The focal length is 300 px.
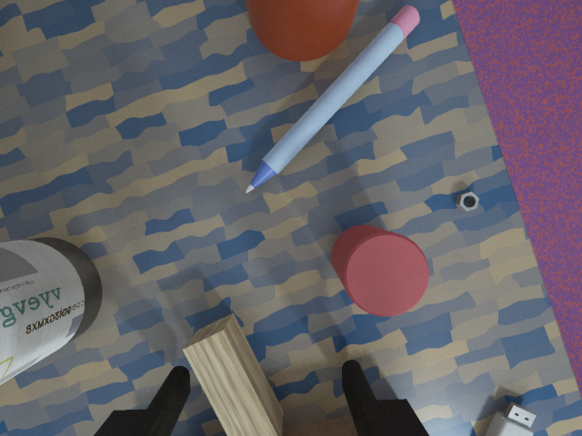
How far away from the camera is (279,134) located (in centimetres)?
17.2

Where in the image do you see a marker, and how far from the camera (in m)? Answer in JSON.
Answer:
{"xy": [336, 94], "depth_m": 0.159}

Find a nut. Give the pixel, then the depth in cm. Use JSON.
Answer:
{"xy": [472, 204], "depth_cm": 16.9}

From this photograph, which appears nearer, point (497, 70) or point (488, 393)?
point (488, 393)

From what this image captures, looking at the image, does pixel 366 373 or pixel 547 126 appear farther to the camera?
pixel 547 126

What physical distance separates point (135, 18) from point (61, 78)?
5.4 centimetres

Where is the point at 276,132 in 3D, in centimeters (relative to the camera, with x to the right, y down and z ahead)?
(-0.8, -4.9, 17.2)

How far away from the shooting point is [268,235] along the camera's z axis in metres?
0.175

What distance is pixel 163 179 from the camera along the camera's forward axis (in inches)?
6.88

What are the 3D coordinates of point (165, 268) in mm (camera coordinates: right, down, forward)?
(-73, 29, 177)

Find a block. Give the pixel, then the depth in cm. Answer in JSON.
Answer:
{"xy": [234, 380], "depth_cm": 15.5}

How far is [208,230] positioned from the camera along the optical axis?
0.176 metres

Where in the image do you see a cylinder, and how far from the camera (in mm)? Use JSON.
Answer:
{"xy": [380, 270], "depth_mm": 128}

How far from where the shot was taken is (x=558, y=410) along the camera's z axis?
0.581ft

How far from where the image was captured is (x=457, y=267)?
0.174 m

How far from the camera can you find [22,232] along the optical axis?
17.8 cm

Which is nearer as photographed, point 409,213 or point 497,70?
point 409,213

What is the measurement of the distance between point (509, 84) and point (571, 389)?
35.97 inches

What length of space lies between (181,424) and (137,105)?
0.189m

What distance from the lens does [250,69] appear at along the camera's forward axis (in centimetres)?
17.1

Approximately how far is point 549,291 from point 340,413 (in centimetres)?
97.9
